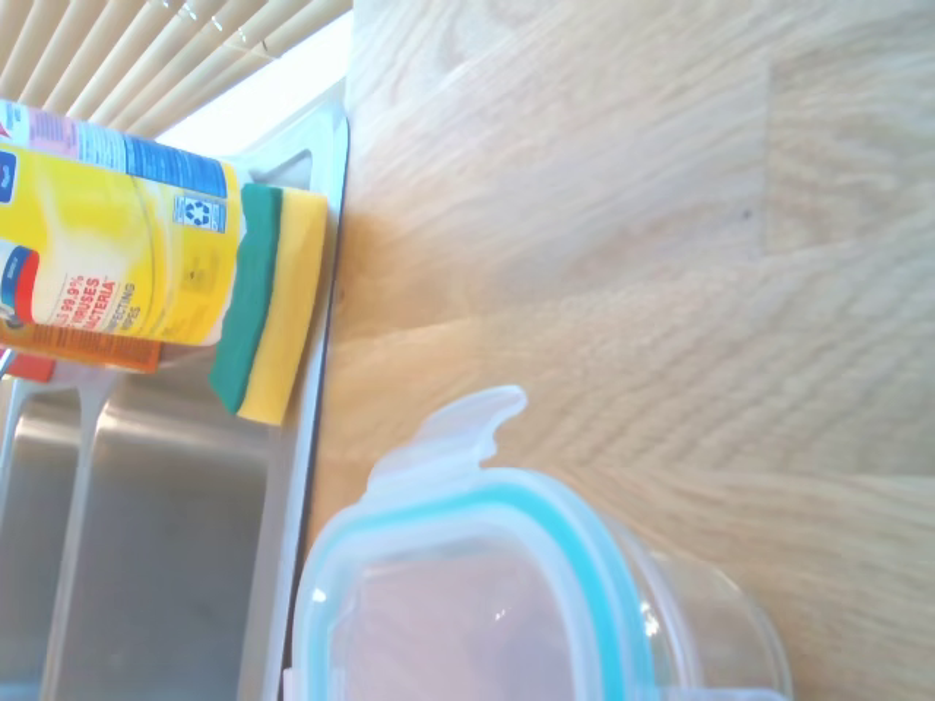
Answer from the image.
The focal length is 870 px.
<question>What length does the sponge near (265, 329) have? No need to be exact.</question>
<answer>4 in.</answer>
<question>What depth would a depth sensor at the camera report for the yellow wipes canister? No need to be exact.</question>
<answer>18 in.</answer>
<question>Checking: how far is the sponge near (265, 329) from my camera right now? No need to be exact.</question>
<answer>16 in.</answer>
